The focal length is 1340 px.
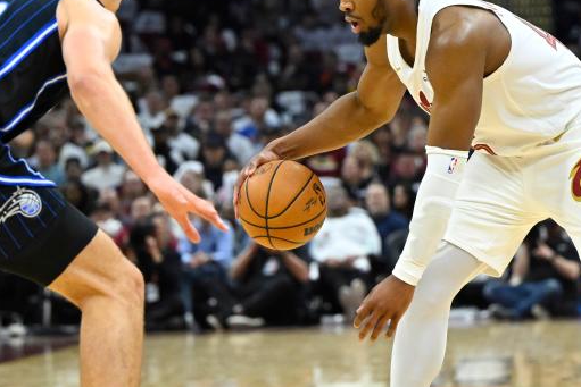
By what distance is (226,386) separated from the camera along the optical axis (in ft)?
25.2

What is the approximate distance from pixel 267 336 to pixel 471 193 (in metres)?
7.19

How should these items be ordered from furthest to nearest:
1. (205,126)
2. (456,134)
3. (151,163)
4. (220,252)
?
1. (205,126)
2. (220,252)
3. (456,134)
4. (151,163)

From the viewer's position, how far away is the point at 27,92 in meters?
3.74

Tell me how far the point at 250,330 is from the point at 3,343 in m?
2.23

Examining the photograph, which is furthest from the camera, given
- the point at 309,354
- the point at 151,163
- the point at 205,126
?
the point at 205,126

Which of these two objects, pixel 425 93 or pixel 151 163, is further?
pixel 425 93

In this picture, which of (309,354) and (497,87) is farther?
(309,354)

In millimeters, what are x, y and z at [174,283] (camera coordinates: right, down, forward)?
(-1117, 865, 12953)

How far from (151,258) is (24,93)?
9200 millimetres

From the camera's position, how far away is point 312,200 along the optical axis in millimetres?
4414

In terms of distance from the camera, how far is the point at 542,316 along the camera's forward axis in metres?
12.6

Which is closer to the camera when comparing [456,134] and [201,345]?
[456,134]

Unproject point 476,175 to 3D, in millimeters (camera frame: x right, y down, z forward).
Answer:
(631, -62, 4545)

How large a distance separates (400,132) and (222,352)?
536cm

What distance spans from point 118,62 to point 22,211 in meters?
15.3

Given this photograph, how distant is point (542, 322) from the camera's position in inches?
464

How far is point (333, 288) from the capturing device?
42.1ft

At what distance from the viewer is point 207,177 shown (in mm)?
14355

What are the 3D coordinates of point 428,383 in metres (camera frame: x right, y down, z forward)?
(0.45, 0.63, 4.42)

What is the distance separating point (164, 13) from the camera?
19739 millimetres

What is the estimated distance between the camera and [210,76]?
1790cm

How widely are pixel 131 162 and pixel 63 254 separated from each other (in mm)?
342
